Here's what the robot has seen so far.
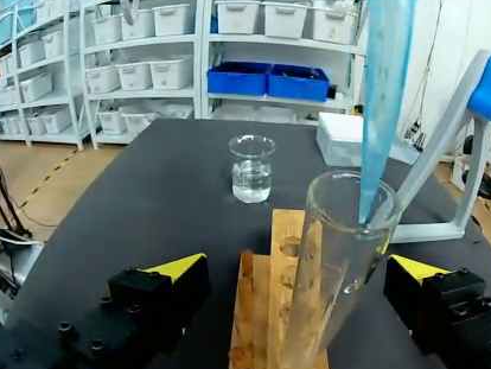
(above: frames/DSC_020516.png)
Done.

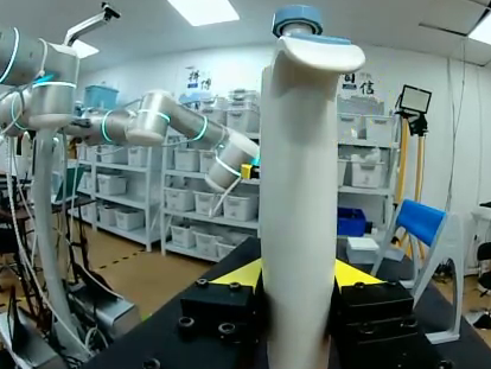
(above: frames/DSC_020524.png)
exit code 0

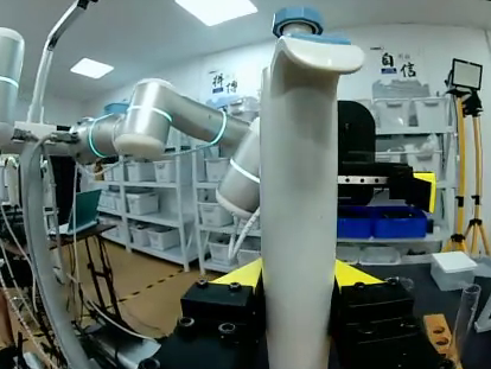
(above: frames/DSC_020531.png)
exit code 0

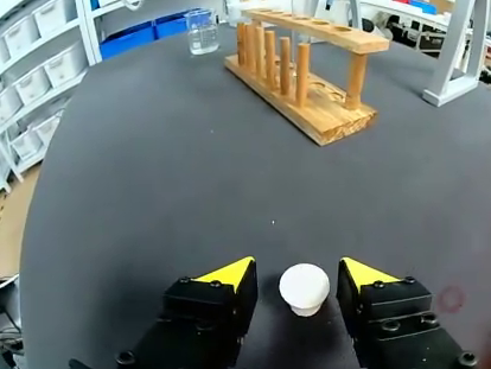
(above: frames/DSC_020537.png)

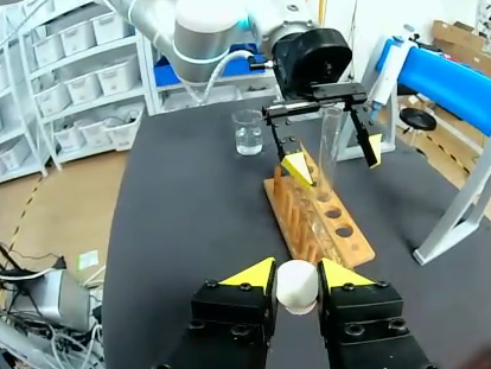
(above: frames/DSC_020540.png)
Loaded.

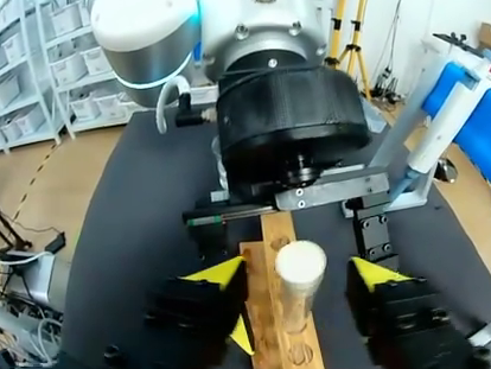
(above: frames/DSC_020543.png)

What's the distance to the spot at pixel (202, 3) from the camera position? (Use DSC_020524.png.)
Roughly 1.99 m.
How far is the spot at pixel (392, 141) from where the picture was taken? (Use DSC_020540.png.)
Roughly 0.51 m.
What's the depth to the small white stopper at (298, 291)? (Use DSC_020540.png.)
Roughly 0.09 m.
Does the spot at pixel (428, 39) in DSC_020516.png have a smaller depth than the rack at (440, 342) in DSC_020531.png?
No.
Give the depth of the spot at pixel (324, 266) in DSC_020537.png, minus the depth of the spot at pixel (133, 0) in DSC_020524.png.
-1.76 m.
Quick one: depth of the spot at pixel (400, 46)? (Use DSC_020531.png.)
Roughly 1.90 m.
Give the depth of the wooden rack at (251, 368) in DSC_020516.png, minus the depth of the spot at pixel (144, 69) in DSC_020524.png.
-3.25 m.
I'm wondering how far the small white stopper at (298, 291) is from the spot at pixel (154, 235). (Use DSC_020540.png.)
Roughly 0.36 m.
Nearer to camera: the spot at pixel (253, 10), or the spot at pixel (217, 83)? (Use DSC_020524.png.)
The spot at pixel (253, 10).
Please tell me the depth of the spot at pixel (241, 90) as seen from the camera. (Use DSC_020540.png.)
Roughly 2.23 m.
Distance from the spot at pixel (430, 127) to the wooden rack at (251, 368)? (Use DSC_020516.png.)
Roughly 2.86 m.
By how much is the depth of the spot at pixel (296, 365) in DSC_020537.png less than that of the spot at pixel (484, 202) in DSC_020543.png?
1.11 m.
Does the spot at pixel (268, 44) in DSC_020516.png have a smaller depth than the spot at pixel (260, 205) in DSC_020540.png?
No.
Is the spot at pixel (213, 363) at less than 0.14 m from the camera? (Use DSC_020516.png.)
No.
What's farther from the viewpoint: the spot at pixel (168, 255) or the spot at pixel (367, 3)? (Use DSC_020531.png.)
The spot at pixel (168, 255).
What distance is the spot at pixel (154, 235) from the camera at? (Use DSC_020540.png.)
Roughly 0.40 m.
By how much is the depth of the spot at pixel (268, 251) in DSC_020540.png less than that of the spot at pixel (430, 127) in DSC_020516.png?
1.75 m.
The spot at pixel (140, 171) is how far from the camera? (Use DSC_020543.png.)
Roughly 0.49 m.
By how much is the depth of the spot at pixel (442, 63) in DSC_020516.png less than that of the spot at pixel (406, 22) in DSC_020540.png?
0.38 m.
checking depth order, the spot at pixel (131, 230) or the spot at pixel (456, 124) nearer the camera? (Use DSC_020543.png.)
The spot at pixel (456, 124).
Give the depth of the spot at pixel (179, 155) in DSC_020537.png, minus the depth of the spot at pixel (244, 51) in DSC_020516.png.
-1.80 m.
